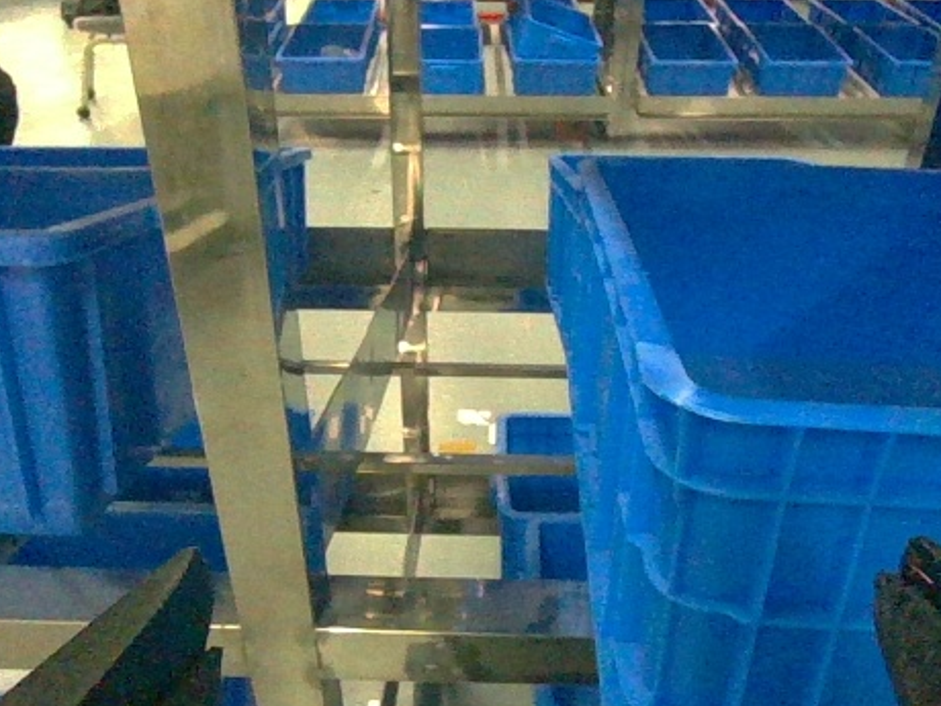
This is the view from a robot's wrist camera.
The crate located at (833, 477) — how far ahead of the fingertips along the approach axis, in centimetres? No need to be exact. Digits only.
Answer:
12
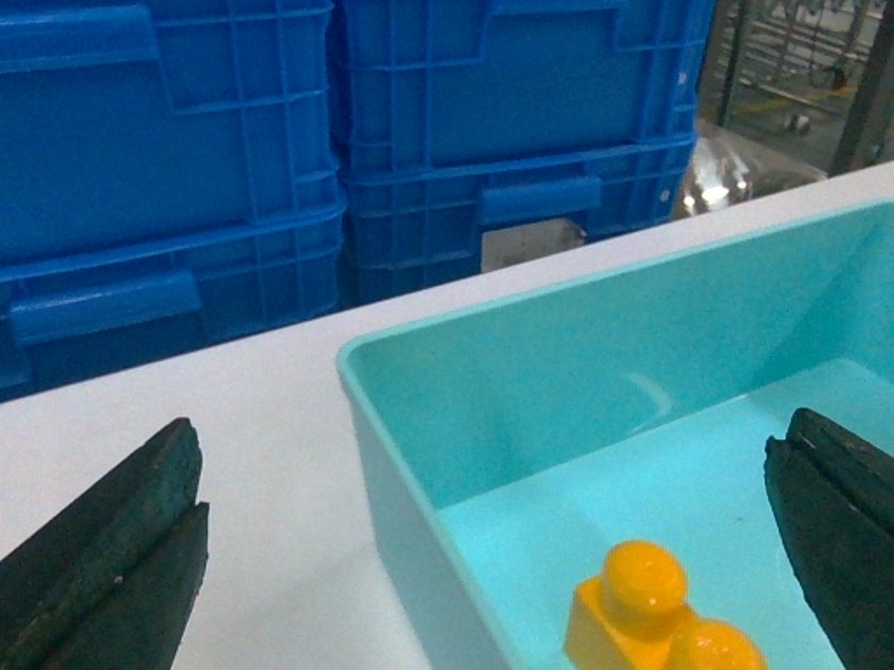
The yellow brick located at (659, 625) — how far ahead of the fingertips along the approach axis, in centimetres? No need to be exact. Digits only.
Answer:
5
